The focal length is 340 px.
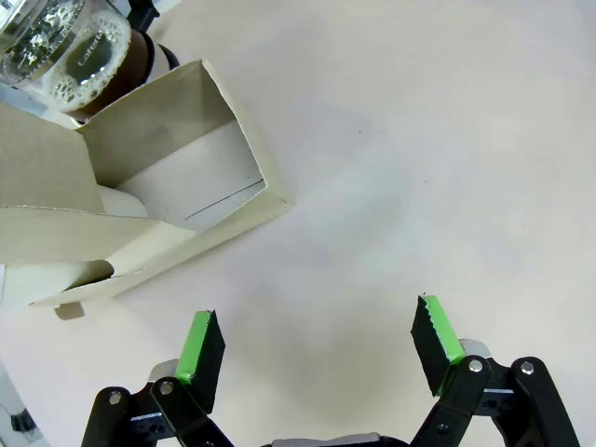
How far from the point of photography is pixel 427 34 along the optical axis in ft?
0.762

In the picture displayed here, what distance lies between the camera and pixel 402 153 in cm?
23.0

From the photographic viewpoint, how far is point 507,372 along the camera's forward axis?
83 millimetres

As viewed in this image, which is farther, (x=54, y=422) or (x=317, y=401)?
(x=54, y=422)

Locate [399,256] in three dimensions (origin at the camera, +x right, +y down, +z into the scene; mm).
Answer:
(70, 19, 226)

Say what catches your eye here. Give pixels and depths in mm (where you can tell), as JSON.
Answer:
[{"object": "open brown cardboard box", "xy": [158, 121], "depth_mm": 203}, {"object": "clear glass jug", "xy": [70, 42]}, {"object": "drink", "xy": [140, 58], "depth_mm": 193}]

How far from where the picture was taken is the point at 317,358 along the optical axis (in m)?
0.228

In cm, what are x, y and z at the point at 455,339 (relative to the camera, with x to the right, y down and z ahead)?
(5.3, 3.7, 10.0)

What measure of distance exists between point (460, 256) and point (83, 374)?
0.342 metres

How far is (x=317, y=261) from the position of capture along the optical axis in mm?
233

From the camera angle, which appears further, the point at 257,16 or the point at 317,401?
the point at 257,16

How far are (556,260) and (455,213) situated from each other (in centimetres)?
9.7

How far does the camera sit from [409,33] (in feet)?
0.769

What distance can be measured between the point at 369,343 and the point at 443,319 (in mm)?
123

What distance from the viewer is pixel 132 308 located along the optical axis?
0.250 metres

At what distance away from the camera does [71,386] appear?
0.256 metres

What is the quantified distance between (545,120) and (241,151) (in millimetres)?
249
